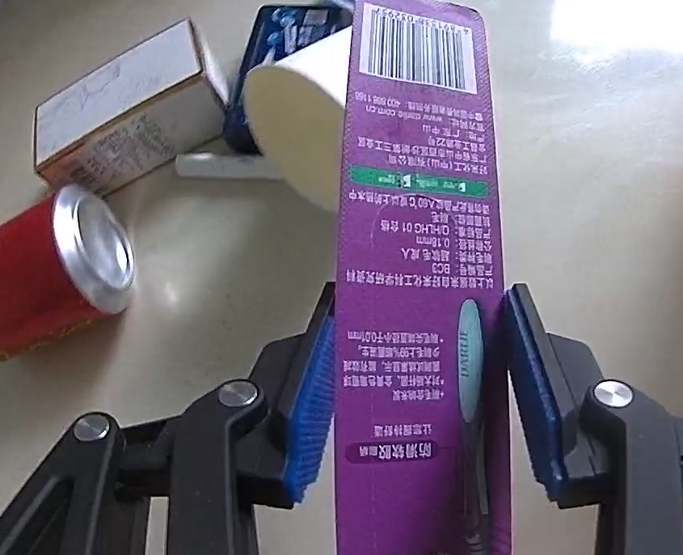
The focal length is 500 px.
### Is the purple toothbrush card @ x=421, y=247 less than 6 cm out from the lens?
a. Yes b. No
b

### Tell me how far into the scene the spot at x=190, y=202 sits, measured from the camera.
a. 17 cm b. 27 cm
b

### How far is the spot at x=680, y=244 from me, looking through this camera?
a. 21 cm b. 10 cm c. 45 cm d. 4 cm
a

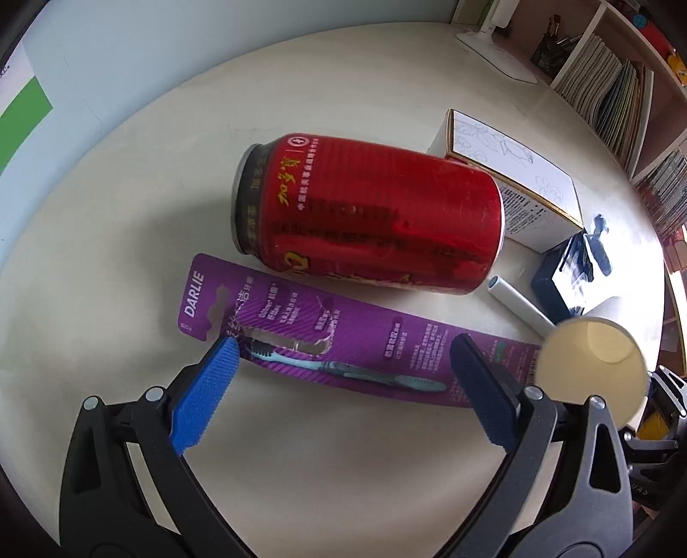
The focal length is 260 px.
### Is the red can @ x=369, y=215 less than 6 cm out from the lens?
a. No b. Yes
a

### Tell me how far into the scene the white tube @ x=520, y=309 sits, measured from the camera.
a. 14 cm b. 4 cm c. 8 cm d. 24 cm
a

### How far is the purple toothbrush card @ x=357, y=344 from me, looking through this camera?
a. 11 cm b. 7 cm c. 4 cm
a

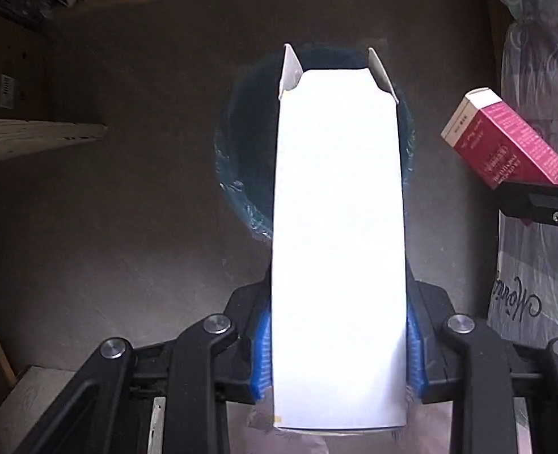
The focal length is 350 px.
### Is the tall white cardboard carton @ x=338, y=243 less than 14 cm out from the lens?
a. Yes b. No
a

### Tell me how far into the scene the spot at x=322, y=420 sits, measured from the camera.
a. 8 cm b. 14 cm c. 4 cm
a

### How far is the spot at x=496, y=8 from me, looking through this camera?
a. 95 cm b. 184 cm c. 25 cm d. 48 cm
d

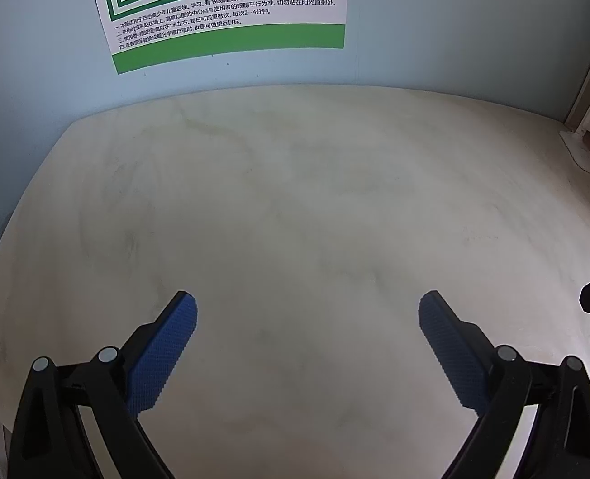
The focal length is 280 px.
### Is the spot at x=101, y=193 less than 60 cm out from the lens?
a. Yes b. No
a

### Tell me how far into the scene the spot at x=343, y=359 sits, measured from the camera.
a. 43 cm b. 82 cm c. 12 cm d. 22 cm
d

### How far is the spot at x=279, y=312 from me, looking through this camera?
a. 6 cm b. 12 cm c. 25 cm
c

